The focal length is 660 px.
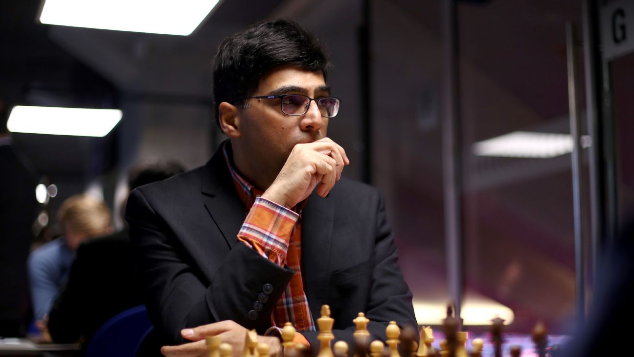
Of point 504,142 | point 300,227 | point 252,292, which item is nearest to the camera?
point 252,292

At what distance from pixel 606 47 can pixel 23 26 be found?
17.6ft

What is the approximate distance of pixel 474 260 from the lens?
4875mm

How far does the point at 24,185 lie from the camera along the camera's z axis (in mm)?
2902

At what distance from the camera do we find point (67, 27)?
313 centimetres

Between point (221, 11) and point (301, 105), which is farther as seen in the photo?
point (221, 11)

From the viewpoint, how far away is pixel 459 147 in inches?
189

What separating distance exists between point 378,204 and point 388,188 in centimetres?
466

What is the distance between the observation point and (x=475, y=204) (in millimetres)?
5086

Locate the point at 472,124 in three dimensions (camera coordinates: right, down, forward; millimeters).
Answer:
(1180, -412, 4996)

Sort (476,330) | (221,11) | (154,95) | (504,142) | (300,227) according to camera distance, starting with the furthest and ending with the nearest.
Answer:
(154,95)
(221,11)
(504,142)
(476,330)
(300,227)

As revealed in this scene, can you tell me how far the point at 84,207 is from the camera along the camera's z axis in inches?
173

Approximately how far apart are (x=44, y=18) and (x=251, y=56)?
1.76 metres

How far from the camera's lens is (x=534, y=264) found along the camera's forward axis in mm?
4305

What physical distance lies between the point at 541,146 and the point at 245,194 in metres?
3.16

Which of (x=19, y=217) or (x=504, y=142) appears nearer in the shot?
(x=19, y=217)

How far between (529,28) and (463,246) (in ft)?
5.14

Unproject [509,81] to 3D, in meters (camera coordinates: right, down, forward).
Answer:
(1.40, -0.70, 4.77)

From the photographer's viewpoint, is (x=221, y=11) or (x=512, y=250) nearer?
(x=512, y=250)

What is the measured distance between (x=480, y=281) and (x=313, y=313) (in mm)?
3584

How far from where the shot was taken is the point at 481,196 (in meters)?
5.08

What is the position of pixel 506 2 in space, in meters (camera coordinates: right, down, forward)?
(1.31, -1.22, 4.55)

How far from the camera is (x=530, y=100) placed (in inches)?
177
